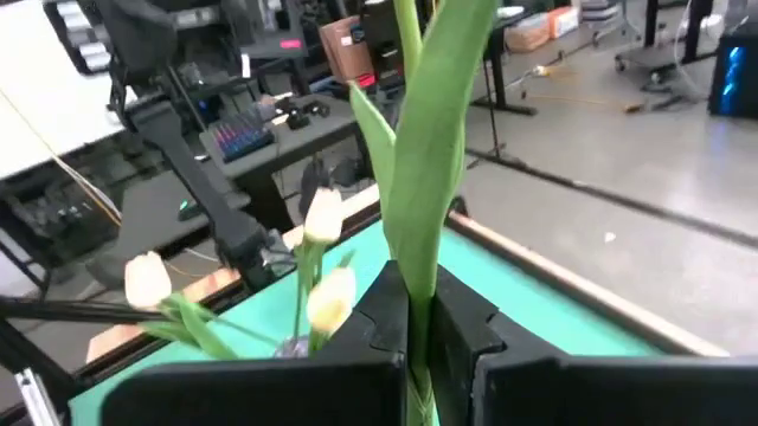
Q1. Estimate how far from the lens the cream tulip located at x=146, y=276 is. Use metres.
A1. 0.359 m

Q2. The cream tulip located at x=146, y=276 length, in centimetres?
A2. 5.0 cm

